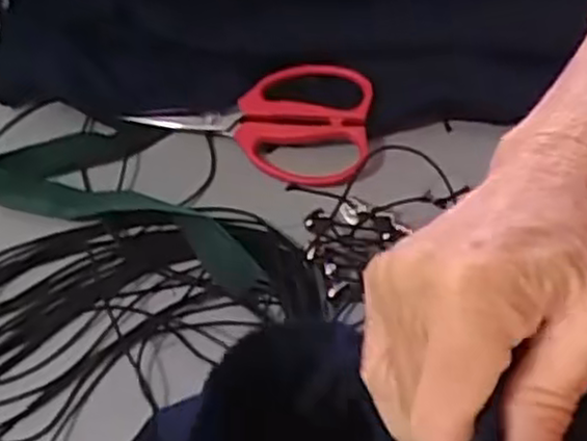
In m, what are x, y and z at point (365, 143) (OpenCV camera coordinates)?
(0.050, -0.054, 0.560)

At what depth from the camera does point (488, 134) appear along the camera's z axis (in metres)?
0.58

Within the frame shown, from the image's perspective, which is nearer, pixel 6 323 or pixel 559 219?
pixel 559 219

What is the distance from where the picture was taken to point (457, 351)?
0.686 ft

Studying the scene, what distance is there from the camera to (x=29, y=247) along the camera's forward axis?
53.7cm

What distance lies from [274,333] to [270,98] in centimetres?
26.8

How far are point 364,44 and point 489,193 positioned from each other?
363 mm

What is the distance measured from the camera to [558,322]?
0.22m

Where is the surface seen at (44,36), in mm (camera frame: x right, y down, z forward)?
(-182, -134, 591)

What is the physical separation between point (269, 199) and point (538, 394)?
35.2 cm

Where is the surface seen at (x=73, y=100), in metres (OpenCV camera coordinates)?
(-0.160, -0.087, 0.588)

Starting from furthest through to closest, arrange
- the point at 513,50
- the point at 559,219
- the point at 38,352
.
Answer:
the point at 513,50 → the point at 38,352 → the point at 559,219

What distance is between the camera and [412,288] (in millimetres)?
223

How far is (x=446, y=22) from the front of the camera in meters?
0.55

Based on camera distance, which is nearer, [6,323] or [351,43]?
[6,323]

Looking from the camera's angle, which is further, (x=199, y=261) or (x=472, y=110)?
(x=472, y=110)

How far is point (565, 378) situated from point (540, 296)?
2.5cm

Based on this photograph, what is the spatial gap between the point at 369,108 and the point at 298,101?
51mm

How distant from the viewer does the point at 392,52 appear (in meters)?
0.58

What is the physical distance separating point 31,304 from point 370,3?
30.6cm

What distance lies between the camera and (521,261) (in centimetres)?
21.3

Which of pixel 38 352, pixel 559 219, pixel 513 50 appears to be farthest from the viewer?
pixel 513 50

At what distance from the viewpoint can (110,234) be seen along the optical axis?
53.2 cm
